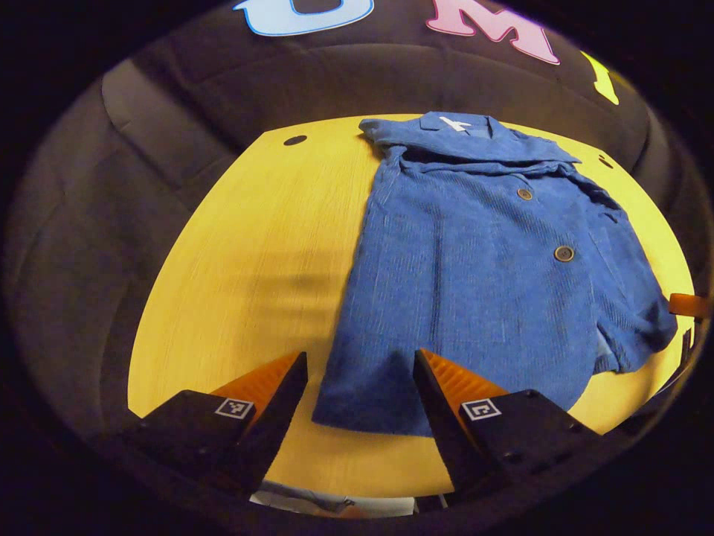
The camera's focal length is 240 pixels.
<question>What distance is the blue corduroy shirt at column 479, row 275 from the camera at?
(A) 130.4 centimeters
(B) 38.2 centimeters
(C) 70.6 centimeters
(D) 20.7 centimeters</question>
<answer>(D)</answer>
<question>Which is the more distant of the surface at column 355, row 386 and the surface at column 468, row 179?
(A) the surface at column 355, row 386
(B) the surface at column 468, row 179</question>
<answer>(B)</answer>
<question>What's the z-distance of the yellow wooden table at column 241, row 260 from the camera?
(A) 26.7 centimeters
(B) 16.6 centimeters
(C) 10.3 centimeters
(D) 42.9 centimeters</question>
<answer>(A)</answer>
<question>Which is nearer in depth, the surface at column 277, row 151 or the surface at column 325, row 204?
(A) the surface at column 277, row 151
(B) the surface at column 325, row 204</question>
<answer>(B)</answer>
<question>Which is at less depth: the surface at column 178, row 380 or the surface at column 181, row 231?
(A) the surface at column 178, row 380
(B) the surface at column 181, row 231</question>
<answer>(A)</answer>
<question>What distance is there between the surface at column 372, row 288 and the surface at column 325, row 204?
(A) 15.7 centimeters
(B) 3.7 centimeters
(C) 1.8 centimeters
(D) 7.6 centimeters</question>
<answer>(A)</answer>
